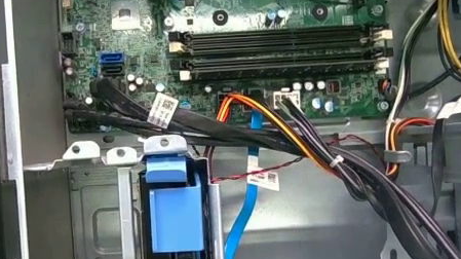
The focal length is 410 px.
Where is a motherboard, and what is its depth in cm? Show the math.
Position in the image: (188, 3)
Opposite edges: (61, 11), (385, 11)
Size in the image = 385 − 61 = 324 px
Actual size ≈ 24.1 cm
Depth = focal length × actual size / size in the image = 410 × 24.1 / 324 = 30.5 cm
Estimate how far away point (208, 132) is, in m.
0.24
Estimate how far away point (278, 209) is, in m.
0.32
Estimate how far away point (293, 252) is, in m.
0.32
